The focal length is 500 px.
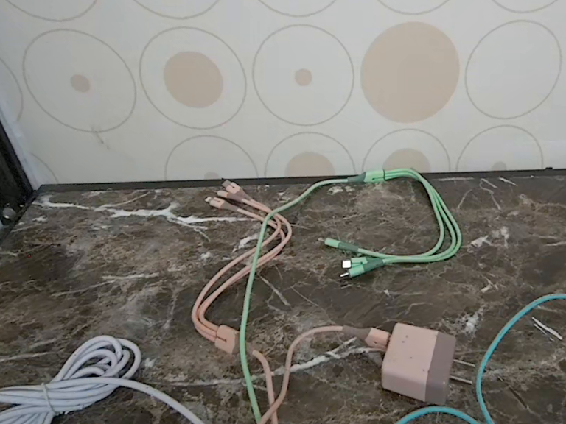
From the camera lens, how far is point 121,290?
17.94 inches

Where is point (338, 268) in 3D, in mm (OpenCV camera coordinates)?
(53, 46, 441)

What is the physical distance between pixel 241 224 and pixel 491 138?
11.52 inches

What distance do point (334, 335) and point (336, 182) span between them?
0.186 m

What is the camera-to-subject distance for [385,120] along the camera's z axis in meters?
0.534

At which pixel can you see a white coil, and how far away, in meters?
(22,411), 0.364 meters

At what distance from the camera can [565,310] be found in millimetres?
373

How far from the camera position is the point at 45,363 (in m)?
0.413

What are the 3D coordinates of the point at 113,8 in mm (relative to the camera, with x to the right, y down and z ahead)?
(-153, -180, 492)

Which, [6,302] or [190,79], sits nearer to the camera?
[6,302]

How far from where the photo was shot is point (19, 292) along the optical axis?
0.469 metres

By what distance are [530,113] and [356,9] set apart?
225 mm

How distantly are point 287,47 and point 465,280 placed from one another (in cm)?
27.3

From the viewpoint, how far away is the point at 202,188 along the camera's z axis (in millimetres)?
548

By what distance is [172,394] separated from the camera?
0.377 m

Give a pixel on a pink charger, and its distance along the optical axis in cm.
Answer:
(418, 360), 33.2 cm

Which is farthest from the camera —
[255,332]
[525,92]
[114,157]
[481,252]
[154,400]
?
[114,157]

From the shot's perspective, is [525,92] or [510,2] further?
[525,92]

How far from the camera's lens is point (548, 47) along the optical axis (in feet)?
1.527
